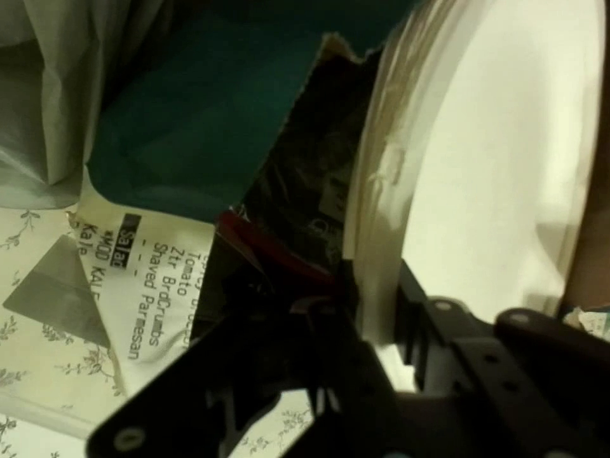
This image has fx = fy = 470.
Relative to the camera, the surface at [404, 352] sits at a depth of fifteen centimetres.
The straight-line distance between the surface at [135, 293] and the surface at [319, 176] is thirteen centimetres.
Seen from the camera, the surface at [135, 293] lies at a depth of seventeen centimetres.
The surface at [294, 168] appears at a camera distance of twenty-seven centimetres.
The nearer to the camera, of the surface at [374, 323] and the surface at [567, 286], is the surface at [374, 323].
